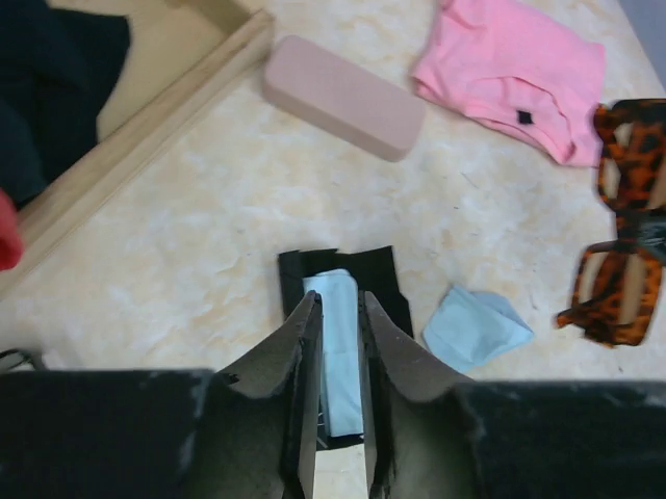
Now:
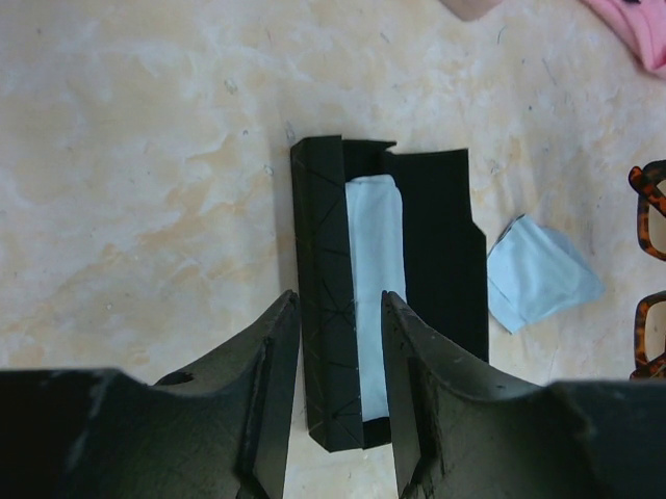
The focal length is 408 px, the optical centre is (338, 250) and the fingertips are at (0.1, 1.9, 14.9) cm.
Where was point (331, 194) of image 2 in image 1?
[295, 285]
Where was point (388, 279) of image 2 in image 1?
[346, 337]
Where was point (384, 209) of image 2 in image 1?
[339, 291]
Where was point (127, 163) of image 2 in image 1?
[183, 280]
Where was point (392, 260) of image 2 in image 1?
[348, 324]
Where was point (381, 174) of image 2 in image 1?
[335, 268]
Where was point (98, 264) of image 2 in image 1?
[168, 336]
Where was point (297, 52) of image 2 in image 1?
[278, 204]
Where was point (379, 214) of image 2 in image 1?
[336, 295]
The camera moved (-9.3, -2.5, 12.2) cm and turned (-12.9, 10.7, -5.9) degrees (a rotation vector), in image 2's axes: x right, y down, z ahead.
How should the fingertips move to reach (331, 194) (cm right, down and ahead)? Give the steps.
Match in image 1: (295, 285)
Lens distortion: small
Without the rotation = (295, 285) rotated by (12.9, -10.7, 5.9) degrees = (216, 183)
Parallax in x = 216 - 331 = -115 px
Pixels from centre = 216 - 338 = -122 px
Depth = (focal length × move right - pixels from centre × move ahead) / parallax = (408 × (-9.3) - (-122) × 12.2) / (-115) = (-3794.4 - (-1488.4)) / (-115) = -2306 / (-115) = 20.1 cm
Right of the camera = (x - centre x) × depth / focal length = (331 - 338) × 20.1 / 408 = -0.3 cm
Down from the camera = (y - centre y) × depth / focal length = (194 - 250) × 20.1 / 408 = -2.8 cm
Offset = (right, down, depth) - fingertips = (-0.3, -2.8, 20.1) - (0.1, 1.9, 14.9) = (-0.4, -4.7, 5.2) cm
Is that point where the fingertips would close? no
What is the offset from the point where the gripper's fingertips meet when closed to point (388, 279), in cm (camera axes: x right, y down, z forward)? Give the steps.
Match in image 1: (346, 337)
Lens distortion: small
Without the rotation = (346, 337) rotated by (12.9, -10.7, 5.9) degrees = (265, 241)
Parallax in x = 265 - 388 = -123 px
Pixels from centre = 265 - 338 = -73 px
Depth = (focal length × move right - pixels from centre × move ahead) / parallax = (408 × (-9.3) - (-73) × 12.2) / (-123) = (-3794.4 - (-890.6)) / (-123) = -2903.8 / (-123) = 23.6 cm
Right of the camera = (x - centre x) × depth / focal length = (388 - 338) × 23.6 / 408 = 2.9 cm
Down from the camera = (y - centre y) × depth / focal length = (279 - 250) × 23.6 / 408 = 1.7 cm
Offset = (right, down, depth) - fingertips = (2.9, 1.7, 23.6) - (0.1, 1.9, 14.9) = (2.8, -0.2, 8.7) cm
Is that point where the fingertips would close? no
